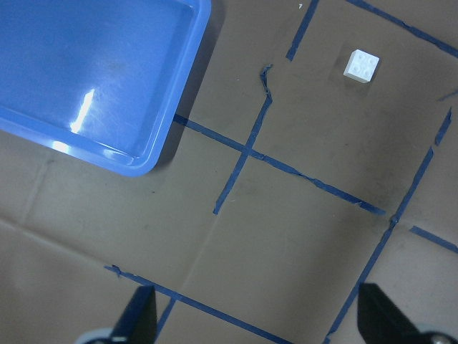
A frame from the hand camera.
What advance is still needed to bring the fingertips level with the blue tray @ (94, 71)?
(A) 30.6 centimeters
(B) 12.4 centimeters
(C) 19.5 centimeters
(A) 30.6 centimeters
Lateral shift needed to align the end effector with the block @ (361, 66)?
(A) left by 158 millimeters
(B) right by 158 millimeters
(B) right by 158 millimeters
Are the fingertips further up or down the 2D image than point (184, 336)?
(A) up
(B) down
(A) up
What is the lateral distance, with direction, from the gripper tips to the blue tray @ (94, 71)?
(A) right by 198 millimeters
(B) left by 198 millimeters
(B) left by 198 millimeters
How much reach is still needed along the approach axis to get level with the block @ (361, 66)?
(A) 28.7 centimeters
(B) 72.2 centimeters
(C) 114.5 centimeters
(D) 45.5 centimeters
(A) 28.7 centimeters
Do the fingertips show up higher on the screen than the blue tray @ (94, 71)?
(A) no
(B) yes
(A) no
